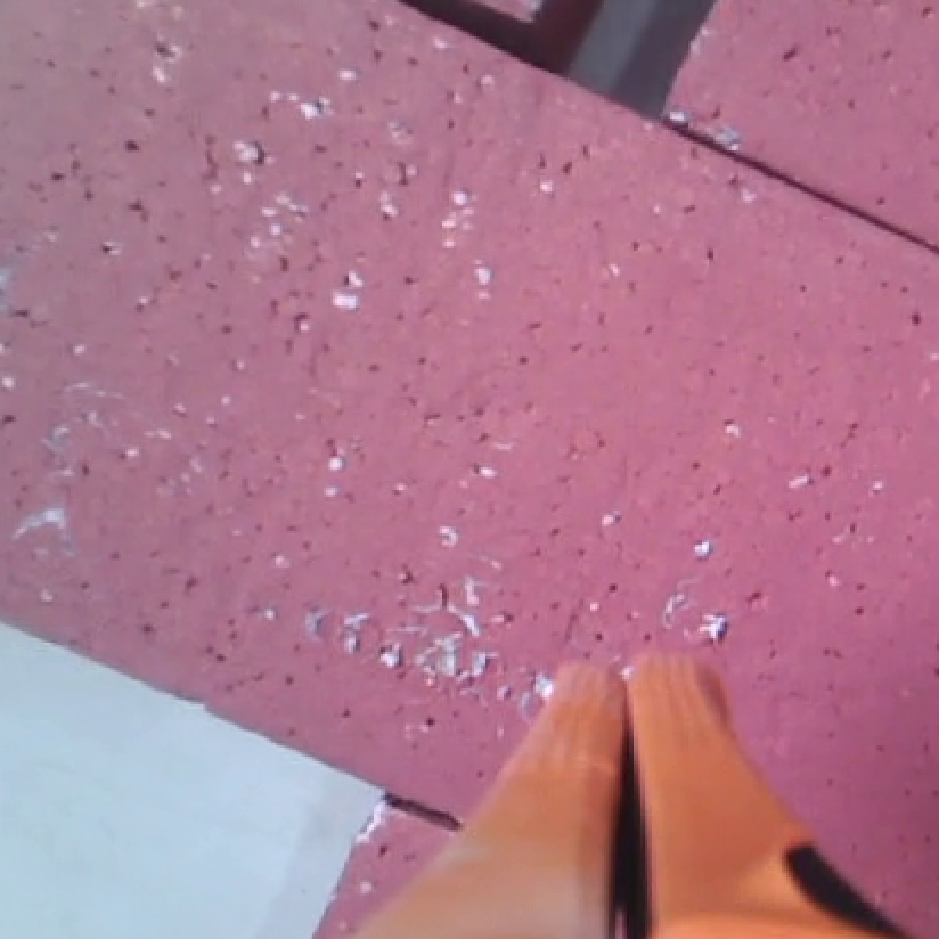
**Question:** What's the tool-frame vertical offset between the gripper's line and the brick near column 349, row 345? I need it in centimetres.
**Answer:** 2.3 cm up.

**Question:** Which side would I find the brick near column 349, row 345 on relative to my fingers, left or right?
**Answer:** Looks like left.

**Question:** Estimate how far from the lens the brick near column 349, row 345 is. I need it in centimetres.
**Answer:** Looks like 18.5 cm.

